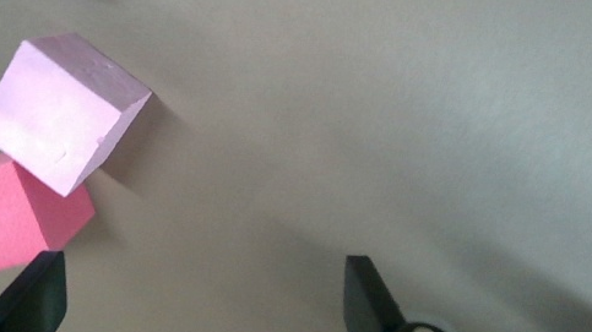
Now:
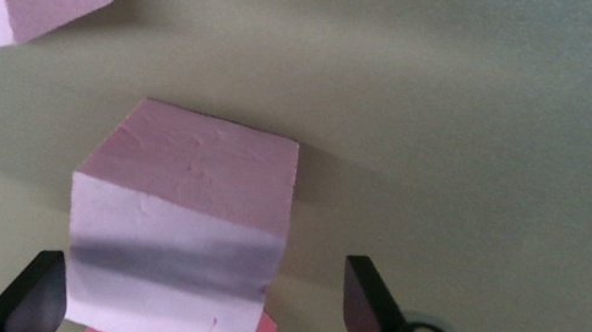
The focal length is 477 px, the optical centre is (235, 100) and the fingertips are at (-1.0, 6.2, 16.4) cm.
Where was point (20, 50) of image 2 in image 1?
out of view
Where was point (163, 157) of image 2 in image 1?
[73, 58]
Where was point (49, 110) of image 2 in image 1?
[8, 16]
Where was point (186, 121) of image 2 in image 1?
[92, 53]
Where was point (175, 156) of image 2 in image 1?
[79, 61]
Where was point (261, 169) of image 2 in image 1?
[125, 89]
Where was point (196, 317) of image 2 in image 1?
[55, 148]
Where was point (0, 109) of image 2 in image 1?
out of view
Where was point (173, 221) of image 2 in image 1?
[65, 85]
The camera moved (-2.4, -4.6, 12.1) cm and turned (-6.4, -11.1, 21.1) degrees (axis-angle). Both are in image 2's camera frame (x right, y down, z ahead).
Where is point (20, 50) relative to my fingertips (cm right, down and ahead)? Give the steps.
Match in image 1: out of view, so can't triangulate
Depth ≈ 18.9 cm
Right of the camera = (x - centre x) × depth / focal length = (20 - 235) × 18.9 / 477 = -8.5 cm
Down from the camera = (y - centre y) × depth / focal length = (50 - 100) × 18.9 / 477 = -2.0 cm
From the fingertips = (right, down, depth) - fingertips = (-8.5, -2.0, 18.9) - (-1.0, 6.2, 16.4) = (-7.5, -8.2, 2.5) cm
Would the fingertips close on that exact spot? no
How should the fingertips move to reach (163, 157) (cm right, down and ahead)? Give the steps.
Match in image 1: (73, 58)
Lens distortion: small
With the camera's turn undone = (73, 58) rotated by (6.4, 11.1, -21.1) degrees = (154, 51)
Disparity in y = 51 - 157 = -106 px
Pixels from centre = 51 - 100 = -49 px
Depth = (focal length × move down - pixels from centre × move ahead) / disparity = (477 × (-4.6) - (-49) × 12.1) / (-106) = (-2194.2 - (-592.9)) / (-106) = -1601.3 / (-106) = 15.1 cm
Right of the camera = (x - centre x) × depth / focal length = (163 - 235) × 15.1 / 477 = -2.3 cm
Down from the camera = (y - centre y) × depth / focal length = (157 - 100) × 15.1 / 477 = 1.8 cm
From the fingertips = (right, down, depth) - fingertips = (-2.3, 1.8, 15.1) - (-1.0, 6.2, 16.4) = (-1.3, -4.4, -1.3) cm
Would the fingertips close on that exact spot? no
